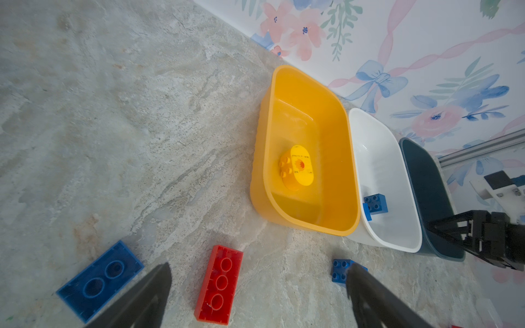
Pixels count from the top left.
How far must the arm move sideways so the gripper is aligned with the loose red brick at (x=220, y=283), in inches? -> 1.5 in to the left, approximately.
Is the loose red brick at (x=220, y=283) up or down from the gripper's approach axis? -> You'd move down.
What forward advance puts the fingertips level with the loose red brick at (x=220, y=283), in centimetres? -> 6.1 cm or so.
